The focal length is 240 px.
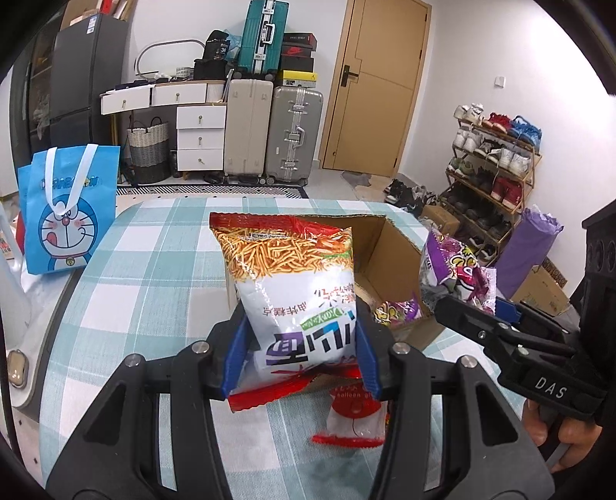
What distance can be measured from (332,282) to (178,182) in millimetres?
2204

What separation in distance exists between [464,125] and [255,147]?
1.89 m

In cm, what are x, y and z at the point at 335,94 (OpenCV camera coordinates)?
(35.3, -150.3, 208.1)

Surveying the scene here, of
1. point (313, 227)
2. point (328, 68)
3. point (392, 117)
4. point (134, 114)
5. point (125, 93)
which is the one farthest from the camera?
point (392, 117)

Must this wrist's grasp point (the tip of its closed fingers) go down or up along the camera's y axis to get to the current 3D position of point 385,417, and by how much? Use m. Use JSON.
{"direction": "down", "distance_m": 0.150}

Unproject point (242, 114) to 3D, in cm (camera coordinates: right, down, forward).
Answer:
(-46.6, -102.0, 166.4)

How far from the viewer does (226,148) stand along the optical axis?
71.80 inches

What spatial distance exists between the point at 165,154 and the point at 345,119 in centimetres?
185.6

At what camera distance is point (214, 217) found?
109mm

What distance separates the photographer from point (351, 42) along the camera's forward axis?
173.3cm

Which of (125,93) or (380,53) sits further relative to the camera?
(380,53)

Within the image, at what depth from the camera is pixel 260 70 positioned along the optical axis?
146.9 centimetres

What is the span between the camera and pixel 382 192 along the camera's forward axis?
2308 mm

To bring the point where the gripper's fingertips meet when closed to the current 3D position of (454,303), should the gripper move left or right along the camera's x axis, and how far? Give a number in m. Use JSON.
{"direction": "right", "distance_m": 0.122}

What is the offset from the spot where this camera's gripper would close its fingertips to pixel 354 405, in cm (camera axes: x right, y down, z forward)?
(5.6, 13.8, 7.0)

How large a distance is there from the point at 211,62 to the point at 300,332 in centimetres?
210.4

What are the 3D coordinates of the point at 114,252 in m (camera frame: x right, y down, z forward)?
(-0.377, 0.023, 0.369)

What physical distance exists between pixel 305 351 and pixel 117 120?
2.50 metres

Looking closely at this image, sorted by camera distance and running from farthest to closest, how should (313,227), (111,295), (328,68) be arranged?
1. (328,68)
2. (111,295)
3. (313,227)

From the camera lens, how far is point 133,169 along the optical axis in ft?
5.72

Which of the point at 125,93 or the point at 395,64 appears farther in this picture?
the point at 395,64

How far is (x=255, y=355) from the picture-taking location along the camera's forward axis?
0.09m

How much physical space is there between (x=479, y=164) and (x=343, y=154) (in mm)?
1478

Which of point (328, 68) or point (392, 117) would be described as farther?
point (392, 117)

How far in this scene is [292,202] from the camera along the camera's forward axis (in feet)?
2.15

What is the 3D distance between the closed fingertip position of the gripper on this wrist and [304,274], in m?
0.04

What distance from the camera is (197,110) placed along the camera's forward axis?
158.0cm
